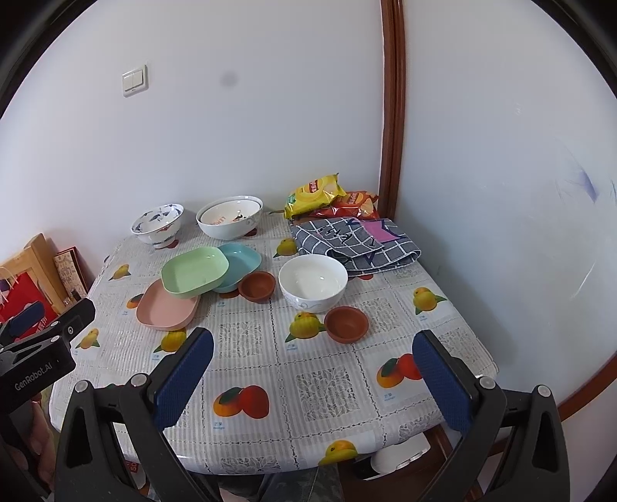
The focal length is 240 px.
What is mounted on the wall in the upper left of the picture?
A light switch
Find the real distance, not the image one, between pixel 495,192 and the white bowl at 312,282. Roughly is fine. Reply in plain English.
Measured point to point, pixel 495,192 and the white bowl at 312,282 are 442 millimeters apart.
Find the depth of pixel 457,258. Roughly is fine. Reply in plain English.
In this image, the depth of pixel 457,258 is roughly 548 millimeters.
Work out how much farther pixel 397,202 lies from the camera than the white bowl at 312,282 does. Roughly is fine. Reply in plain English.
The extra depth of pixel 397,202 over the white bowl at 312,282 is 336 millimeters.
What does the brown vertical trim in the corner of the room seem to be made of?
Wood
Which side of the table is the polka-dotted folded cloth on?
The folded cloth at the back right of the table has a grid pattern, not polka dots.
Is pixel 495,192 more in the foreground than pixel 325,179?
yes
